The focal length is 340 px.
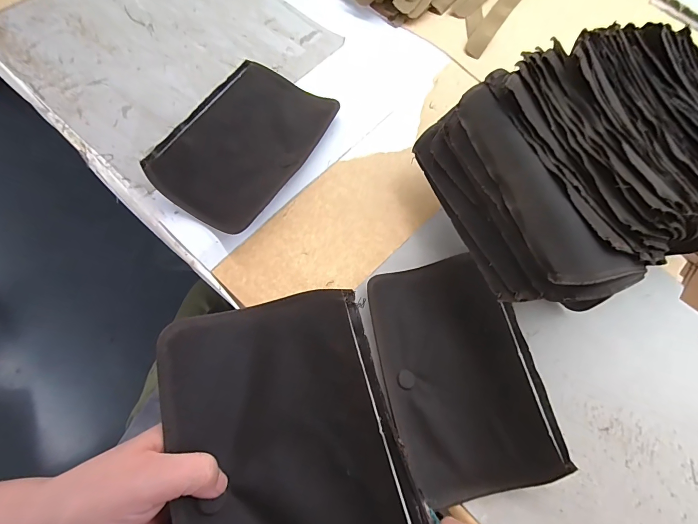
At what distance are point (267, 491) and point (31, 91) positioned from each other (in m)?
0.576

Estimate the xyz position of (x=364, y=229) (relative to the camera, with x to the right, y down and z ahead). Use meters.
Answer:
(0.019, -0.039, 0.411)

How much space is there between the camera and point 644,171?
289mm

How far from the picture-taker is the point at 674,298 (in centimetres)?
39.8

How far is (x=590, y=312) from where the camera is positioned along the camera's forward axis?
38.7 cm

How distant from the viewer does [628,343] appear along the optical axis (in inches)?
14.98

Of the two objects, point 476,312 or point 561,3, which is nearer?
point 476,312

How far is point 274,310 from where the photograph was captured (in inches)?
10.35

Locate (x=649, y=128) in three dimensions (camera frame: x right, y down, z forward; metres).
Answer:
(0.275, -0.122, 0.307)

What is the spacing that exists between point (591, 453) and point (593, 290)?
185 millimetres

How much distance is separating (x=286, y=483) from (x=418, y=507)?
0.090 metres

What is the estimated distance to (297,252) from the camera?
394mm

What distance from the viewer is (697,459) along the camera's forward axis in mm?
340

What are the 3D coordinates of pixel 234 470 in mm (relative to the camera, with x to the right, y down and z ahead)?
(-75, 137, 221)

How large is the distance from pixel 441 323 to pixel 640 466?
237mm

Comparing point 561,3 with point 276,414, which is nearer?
point 276,414

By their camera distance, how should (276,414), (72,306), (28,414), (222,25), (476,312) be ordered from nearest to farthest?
(276,414), (476,312), (222,25), (28,414), (72,306)

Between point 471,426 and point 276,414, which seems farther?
point 471,426

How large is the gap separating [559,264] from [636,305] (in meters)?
0.204

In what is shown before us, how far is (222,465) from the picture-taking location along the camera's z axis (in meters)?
0.219

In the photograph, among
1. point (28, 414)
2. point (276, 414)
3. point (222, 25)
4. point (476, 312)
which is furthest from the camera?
point (28, 414)

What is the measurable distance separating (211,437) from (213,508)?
1.57 inches

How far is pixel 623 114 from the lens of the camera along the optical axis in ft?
1.019
